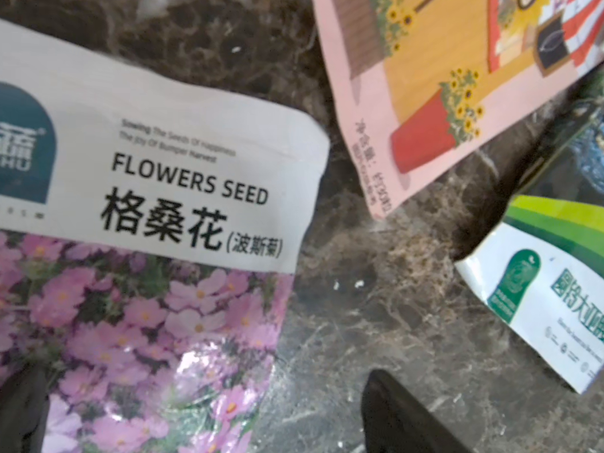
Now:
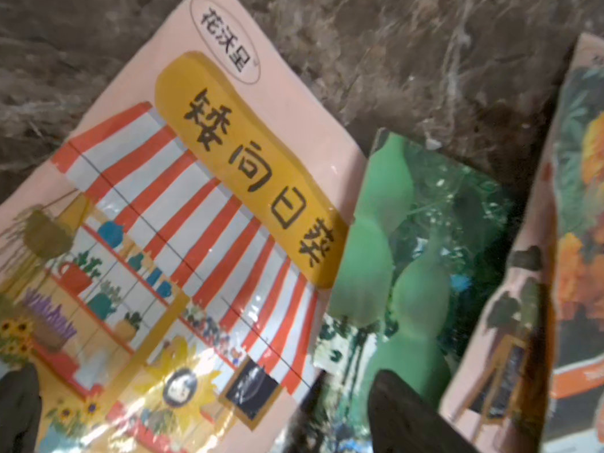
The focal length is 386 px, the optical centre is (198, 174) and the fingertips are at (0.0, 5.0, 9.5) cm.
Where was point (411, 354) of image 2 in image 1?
out of view
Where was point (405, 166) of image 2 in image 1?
out of view
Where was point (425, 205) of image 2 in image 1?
out of view
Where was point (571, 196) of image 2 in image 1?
out of view
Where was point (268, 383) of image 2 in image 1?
[562, 48]
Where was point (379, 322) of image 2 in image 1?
out of view
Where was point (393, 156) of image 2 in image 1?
out of view
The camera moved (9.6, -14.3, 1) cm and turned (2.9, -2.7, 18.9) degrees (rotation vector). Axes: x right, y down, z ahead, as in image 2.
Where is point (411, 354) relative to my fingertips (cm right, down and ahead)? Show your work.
Match in image 1: out of view, so can't triangulate
Estimated depth ≈ 13.5 cm
Right of the camera ≈ 7.5 cm
Down from the camera ≈ 5.9 cm
Offset = (right, down, depth) - fingertips = (7.5, 5.9, 13.5) - (0.0, 5.0, 9.5) = (7.5, 0.9, 4.0) cm
Between the fingers? no
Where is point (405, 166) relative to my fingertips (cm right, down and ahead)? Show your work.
Match in image 1: out of view, so can't triangulate
Estimated depth ≈ 13.2 cm
Right of the camera = (x - centre x) × depth / focal length = (405 - 198) × 13.2 / 386 = 7.1 cm
Down from the camera = (y - centre y) × depth / focal length = (166 - 174) × 13.2 / 386 = -0.3 cm
Offset = (right, down, depth) - fingertips = (7.1, -0.3, 13.2) - (0.0, 5.0, 9.5) = (7.1, -5.3, 3.7) cm
Between the fingers? no
